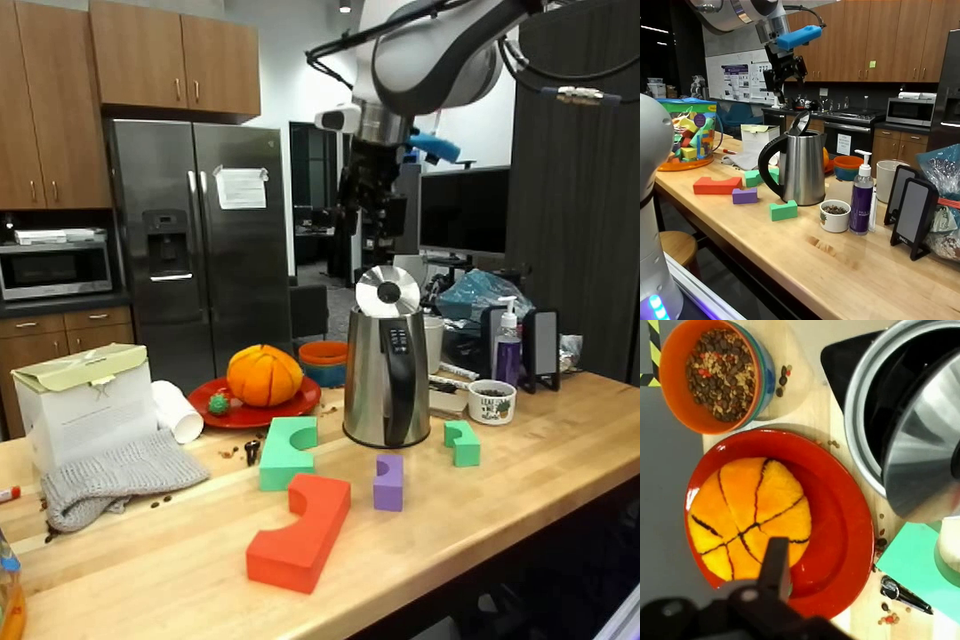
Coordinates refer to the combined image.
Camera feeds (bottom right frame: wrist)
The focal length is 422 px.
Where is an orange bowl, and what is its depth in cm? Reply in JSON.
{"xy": [678, 375], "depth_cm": 47.6}
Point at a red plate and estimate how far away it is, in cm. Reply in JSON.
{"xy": [839, 531], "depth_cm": 50.6}
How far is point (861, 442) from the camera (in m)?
0.256
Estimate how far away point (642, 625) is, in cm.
9.9
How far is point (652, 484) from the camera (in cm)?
179.4
